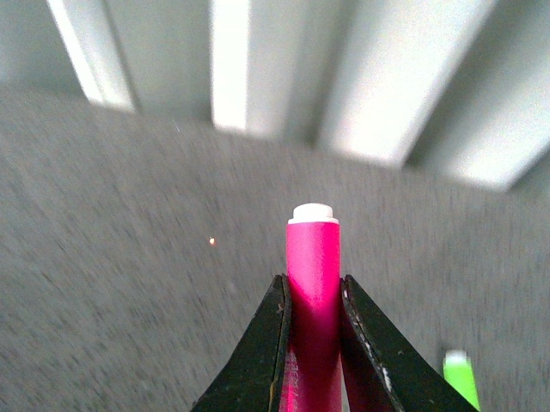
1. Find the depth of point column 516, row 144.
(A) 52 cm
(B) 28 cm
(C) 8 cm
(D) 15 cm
(B) 28 cm
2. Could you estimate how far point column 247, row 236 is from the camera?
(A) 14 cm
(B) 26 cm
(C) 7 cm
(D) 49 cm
(B) 26 cm
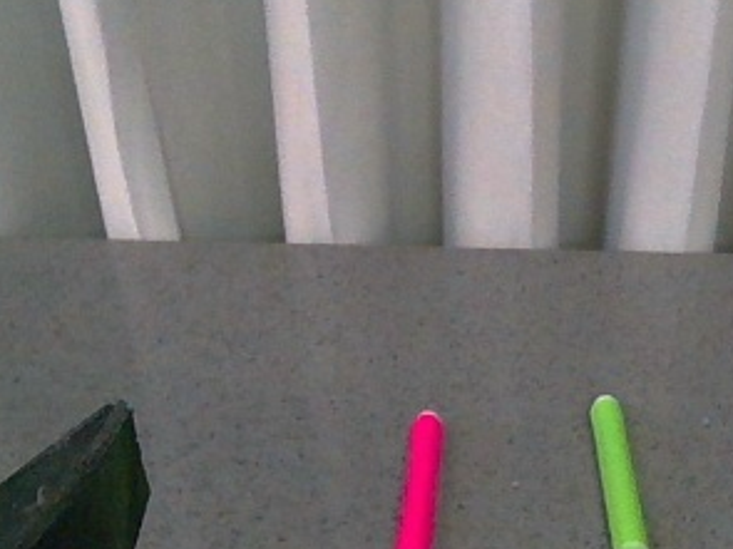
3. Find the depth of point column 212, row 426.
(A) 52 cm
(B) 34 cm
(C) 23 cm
(A) 52 cm
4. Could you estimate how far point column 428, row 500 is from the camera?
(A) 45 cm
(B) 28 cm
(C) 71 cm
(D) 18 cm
(A) 45 cm
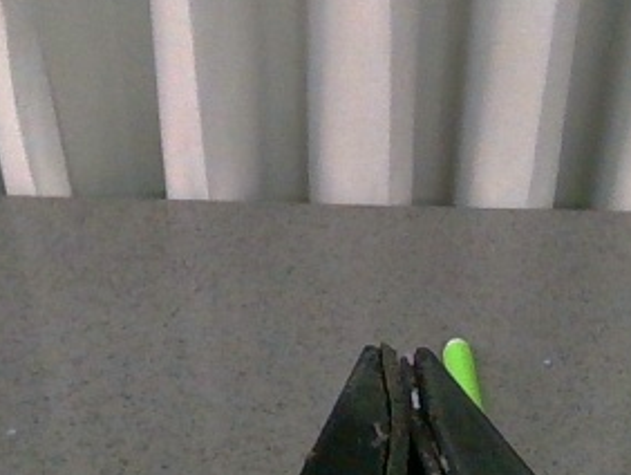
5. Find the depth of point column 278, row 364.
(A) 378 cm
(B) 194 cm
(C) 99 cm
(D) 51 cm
(D) 51 cm
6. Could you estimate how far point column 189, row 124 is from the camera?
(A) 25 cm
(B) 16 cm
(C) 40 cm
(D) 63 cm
(D) 63 cm
